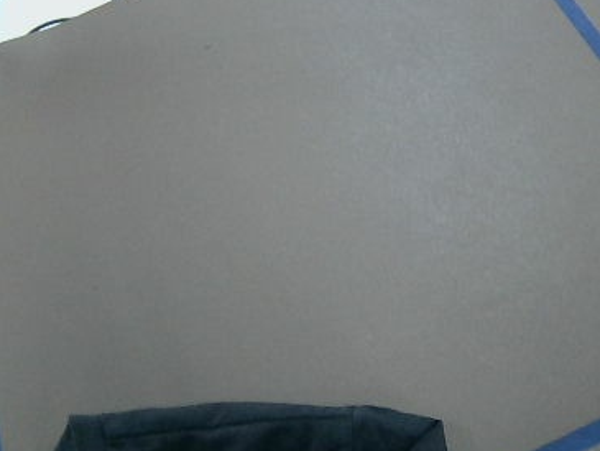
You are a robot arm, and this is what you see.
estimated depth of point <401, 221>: 41.4 centimetres
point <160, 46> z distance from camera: 52.0 centimetres
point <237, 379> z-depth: 39.7 centimetres
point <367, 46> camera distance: 47.8 centimetres
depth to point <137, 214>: 46.0 centimetres
